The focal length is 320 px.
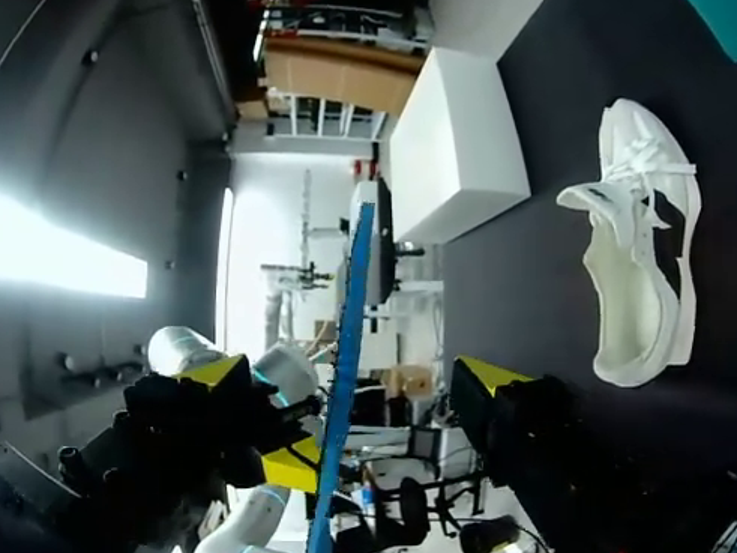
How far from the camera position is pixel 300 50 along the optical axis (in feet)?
8.679

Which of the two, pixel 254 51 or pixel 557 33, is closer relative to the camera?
pixel 557 33

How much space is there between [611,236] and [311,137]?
5314 mm

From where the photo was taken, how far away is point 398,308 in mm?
3642

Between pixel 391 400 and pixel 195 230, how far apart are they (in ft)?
12.690

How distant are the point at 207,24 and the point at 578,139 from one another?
13.751 feet

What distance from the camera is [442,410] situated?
2.110 m

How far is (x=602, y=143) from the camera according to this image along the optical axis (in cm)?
25.4

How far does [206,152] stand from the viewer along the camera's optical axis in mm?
4566

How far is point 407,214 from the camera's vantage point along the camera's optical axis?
69.9 centimetres

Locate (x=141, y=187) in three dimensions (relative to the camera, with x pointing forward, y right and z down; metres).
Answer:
(3.002, -2.723, -1.019)

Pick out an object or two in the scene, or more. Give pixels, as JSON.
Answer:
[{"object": "insole", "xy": [344, 374]}, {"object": "shoe", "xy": [644, 256]}]

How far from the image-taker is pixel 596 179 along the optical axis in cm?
32.3

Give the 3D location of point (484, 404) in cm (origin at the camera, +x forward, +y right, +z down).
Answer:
(8.7, 3.5, 4.0)

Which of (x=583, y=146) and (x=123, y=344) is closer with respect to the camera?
(x=583, y=146)

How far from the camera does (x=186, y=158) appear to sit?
414.7cm

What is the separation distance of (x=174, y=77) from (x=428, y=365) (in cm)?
443.4

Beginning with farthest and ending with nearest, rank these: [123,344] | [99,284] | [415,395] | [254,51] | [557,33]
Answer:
[254,51], [123,344], [415,395], [99,284], [557,33]
